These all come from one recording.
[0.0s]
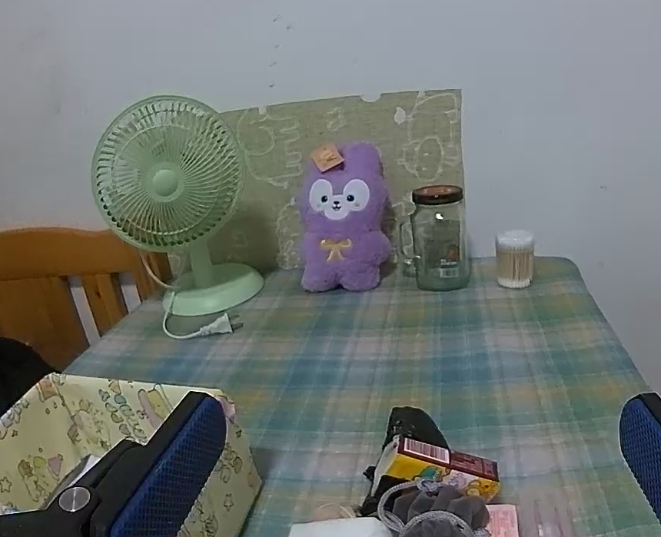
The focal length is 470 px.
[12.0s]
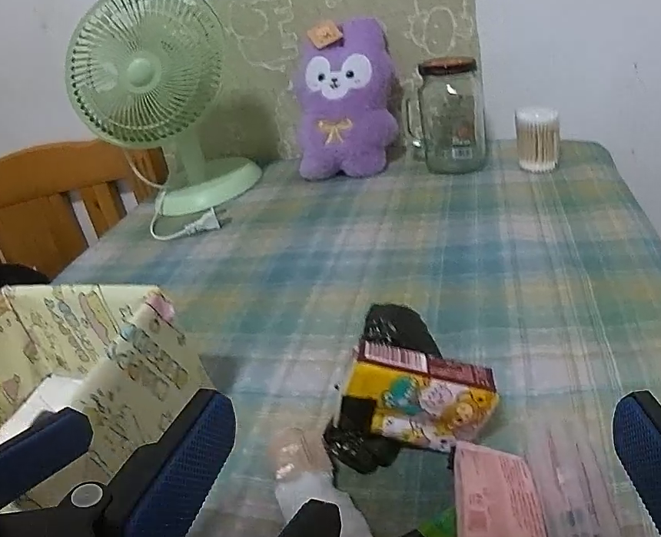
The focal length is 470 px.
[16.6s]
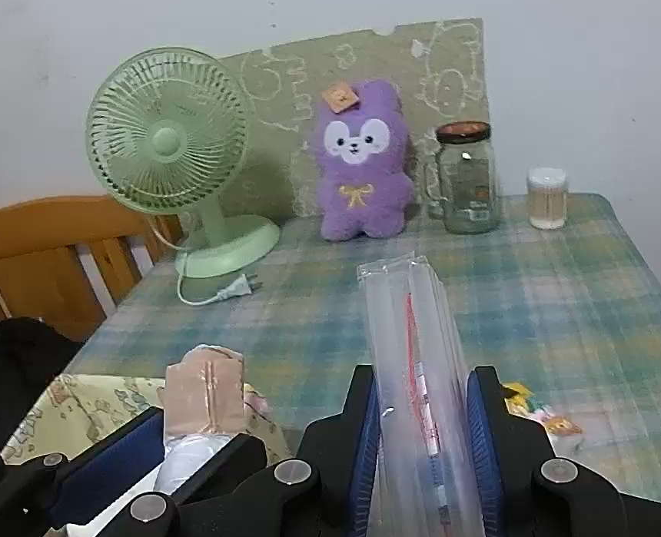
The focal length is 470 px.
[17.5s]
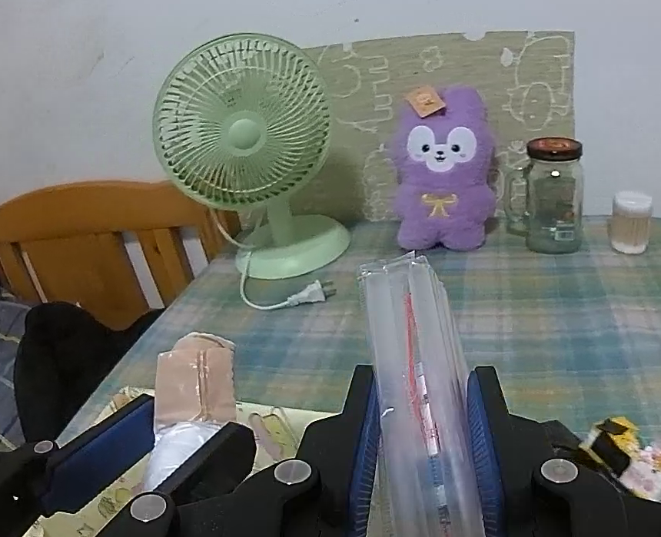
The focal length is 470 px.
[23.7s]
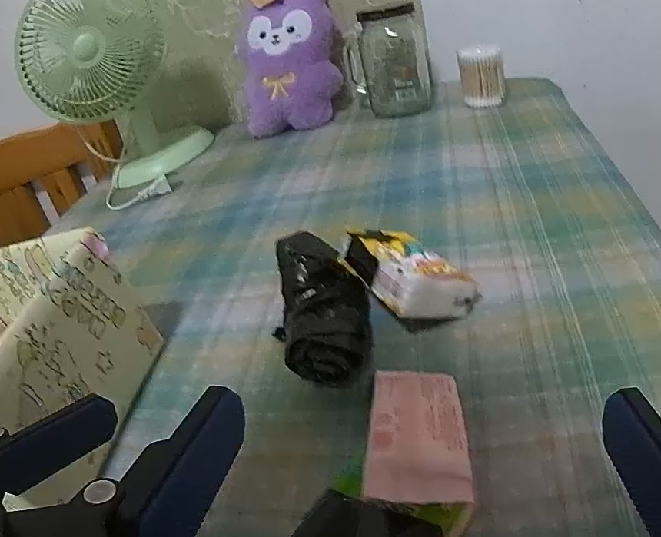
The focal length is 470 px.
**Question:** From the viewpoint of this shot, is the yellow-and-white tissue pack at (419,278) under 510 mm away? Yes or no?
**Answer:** yes

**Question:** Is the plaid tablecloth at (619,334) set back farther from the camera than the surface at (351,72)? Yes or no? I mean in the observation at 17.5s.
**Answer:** no

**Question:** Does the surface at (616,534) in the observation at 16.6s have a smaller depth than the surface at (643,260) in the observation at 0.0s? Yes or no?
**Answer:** yes

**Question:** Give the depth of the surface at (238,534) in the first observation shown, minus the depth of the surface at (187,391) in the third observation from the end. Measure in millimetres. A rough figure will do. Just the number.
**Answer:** 156

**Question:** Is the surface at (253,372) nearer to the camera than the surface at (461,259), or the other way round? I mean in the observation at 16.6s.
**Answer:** surface at (253,372)

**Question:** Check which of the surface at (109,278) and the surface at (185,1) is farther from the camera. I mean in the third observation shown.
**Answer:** surface at (109,278)

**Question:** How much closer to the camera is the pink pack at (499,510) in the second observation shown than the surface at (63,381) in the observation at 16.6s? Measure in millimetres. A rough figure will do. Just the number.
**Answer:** 169

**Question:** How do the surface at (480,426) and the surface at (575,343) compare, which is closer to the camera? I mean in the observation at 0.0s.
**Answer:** surface at (480,426)

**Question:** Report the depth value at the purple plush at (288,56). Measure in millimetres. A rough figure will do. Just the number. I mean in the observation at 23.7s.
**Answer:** 572

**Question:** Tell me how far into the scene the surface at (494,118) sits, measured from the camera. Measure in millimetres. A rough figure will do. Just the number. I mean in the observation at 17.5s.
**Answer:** 622

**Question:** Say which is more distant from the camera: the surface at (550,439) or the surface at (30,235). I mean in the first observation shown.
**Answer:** surface at (30,235)

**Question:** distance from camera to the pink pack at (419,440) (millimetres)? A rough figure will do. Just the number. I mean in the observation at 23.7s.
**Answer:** 169

